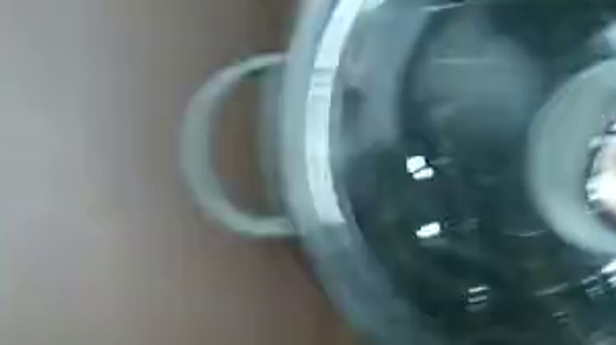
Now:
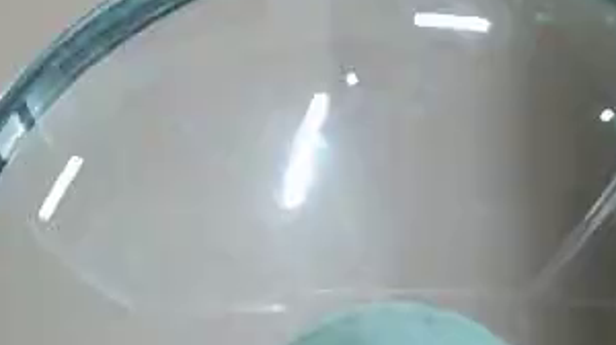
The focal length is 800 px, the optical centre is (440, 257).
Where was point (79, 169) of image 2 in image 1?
out of view
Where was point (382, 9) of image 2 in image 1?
out of view
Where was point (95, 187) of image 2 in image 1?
out of view
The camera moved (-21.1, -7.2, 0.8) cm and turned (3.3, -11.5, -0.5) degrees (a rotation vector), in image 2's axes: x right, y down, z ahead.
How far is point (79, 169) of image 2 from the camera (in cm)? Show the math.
In image 1: out of view, so can't triangulate
Estimated depth ≈ 20.5 cm
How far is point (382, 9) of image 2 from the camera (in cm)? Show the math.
In image 1: out of view, so can't triangulate
Estimated depth ≈ 21.5 cm
